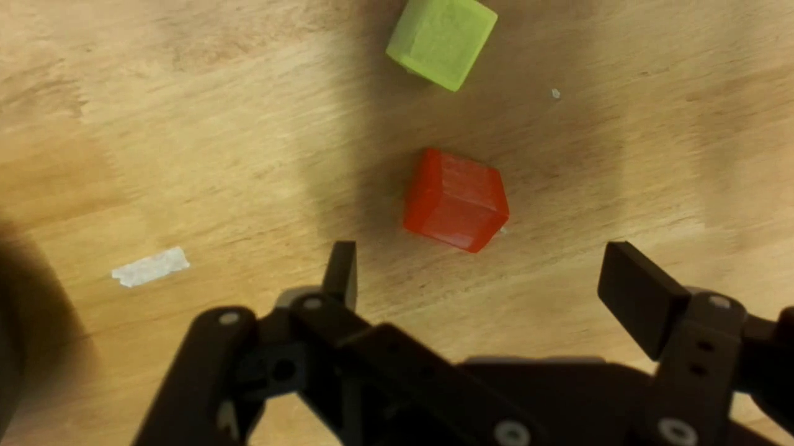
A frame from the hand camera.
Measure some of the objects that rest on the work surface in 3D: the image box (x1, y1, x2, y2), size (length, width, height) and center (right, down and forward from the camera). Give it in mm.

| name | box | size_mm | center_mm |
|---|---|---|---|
| red cube | [403, 149, 509, 253] | [39, 32, 43] | [25, -12, 204] |

